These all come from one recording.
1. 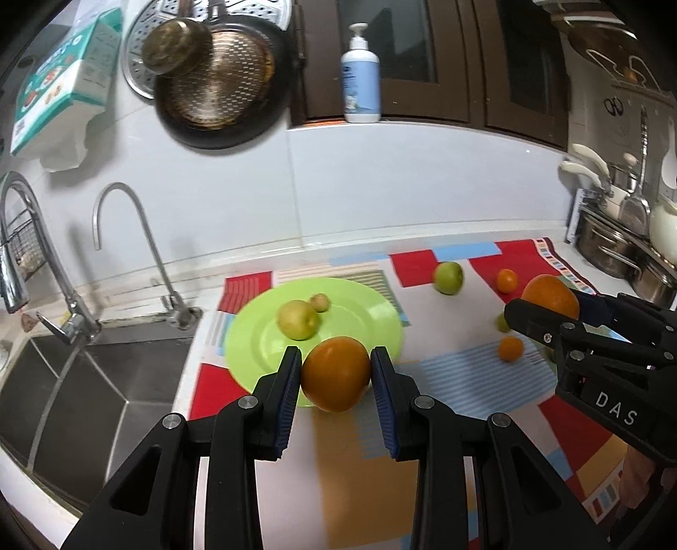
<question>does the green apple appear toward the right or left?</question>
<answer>right</answer>
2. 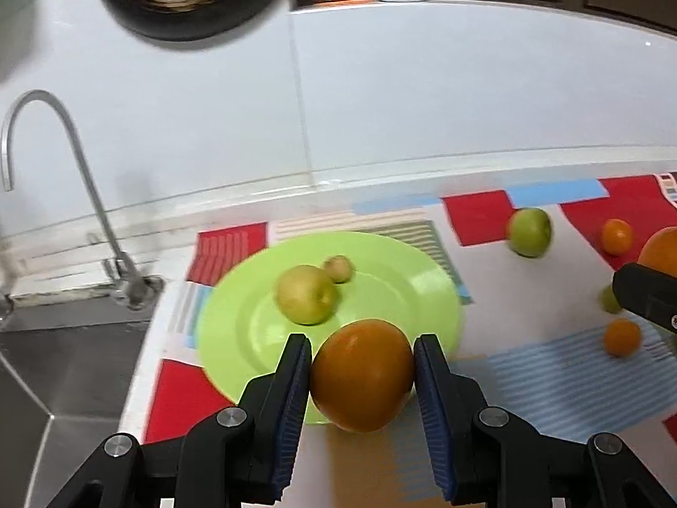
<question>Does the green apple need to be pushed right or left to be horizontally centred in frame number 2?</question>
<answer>left</answer>
